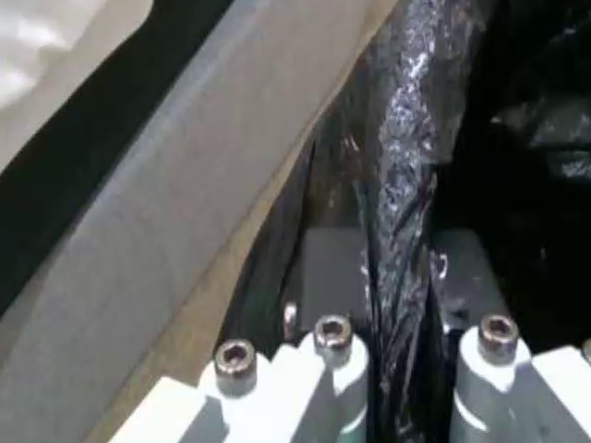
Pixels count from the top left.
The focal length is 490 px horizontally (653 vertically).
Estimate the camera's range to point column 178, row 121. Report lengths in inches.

18.4 in

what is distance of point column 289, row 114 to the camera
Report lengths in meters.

0.626 m

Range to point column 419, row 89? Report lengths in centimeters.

11.4 cm

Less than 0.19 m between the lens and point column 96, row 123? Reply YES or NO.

NO

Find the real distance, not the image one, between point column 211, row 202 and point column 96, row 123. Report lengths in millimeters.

171 mm

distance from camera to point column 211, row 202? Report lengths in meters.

0.548 m

